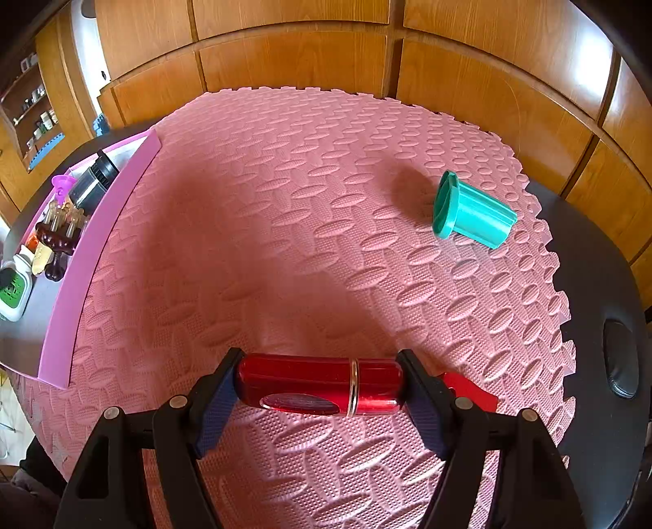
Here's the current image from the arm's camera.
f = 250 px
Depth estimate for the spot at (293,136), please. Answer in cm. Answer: 23.3
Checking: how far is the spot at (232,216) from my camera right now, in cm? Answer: 17.2
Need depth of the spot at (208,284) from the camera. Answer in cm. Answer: 14.3
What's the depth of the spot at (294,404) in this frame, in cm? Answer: 9.3
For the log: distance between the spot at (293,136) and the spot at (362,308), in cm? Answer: 20.3
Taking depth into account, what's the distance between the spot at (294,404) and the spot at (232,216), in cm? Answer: 13.7
